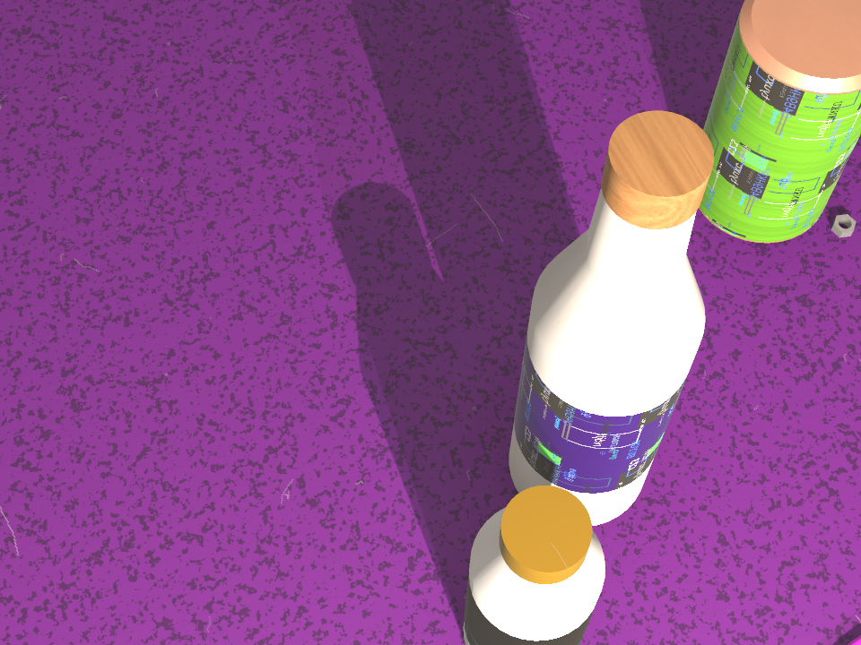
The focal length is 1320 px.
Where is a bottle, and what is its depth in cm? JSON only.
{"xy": [615, 323], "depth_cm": 42.5}
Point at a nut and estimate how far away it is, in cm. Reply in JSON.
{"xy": [846, 221], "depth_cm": 63.6}
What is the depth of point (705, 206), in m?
0.630
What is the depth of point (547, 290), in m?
0.447
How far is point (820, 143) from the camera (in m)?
0.559
